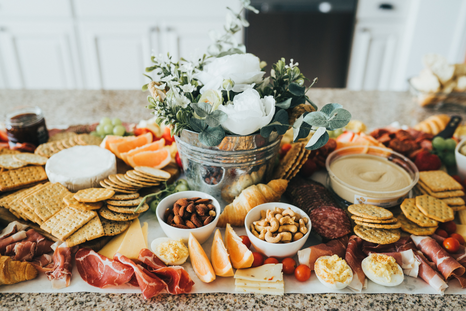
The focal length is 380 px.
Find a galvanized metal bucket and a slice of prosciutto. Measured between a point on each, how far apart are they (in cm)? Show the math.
Galvanized metal bucket: pixel (227, 163), depth ~ 52.8 cm
Slice of prosciutto: pixel (101, 269), depth ~ 47.9 cm
Offset in the image plane ~ 20.4 cm
Depth offset = 52.8 - 47.9 = 4.9 cm
Distance = sqrt(offset in the image plane**2 + depth offset**2) = sqrt(20.4**2 + 4.9**2) = 21.0 cm
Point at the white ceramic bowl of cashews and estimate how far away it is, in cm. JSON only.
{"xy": [278, 246], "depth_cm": 48.1}
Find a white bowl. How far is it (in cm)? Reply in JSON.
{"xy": [274, 246], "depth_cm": 48.2}
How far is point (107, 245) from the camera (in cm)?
51.9
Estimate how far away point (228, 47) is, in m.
0.59
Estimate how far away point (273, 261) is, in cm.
49.1
